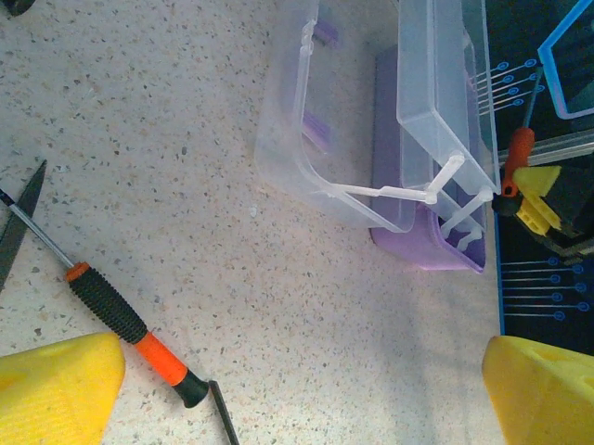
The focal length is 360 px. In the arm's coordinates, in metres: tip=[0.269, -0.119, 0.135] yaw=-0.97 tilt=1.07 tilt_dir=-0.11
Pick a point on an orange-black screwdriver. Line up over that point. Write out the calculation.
Orange-black screwdriver: pixel (121, 320)
Where the gripper would land: (102, 334)
Offset right in the image ≈ 0.003 m
Offset up in the image ≈ 0.006 m
Image right, in the arm's axes = (cos(yaw), sin(yaw)) = (cos(-0.97), sin(-0.97)) = (0.565, -0.825)
Image up, in the arm's axes = (-sin(yaw), cos(yaw)) = (0.825, 0.565)
Move = offset right × image right + offset up × image up = 0.003 × (0.565, -0.825) + 0.006 × (0.825, 0.565) = (0.007, 0.001) m
Target = tip + move = (0.269, -0.119) + (0.007, 0.001) = (0.276, -0.118) m
Distance to move = √(0.007² + 0.001²) = 0.007 m
Lined up before moving (within 0.02 m)? 0.007 < 0.02, so yes
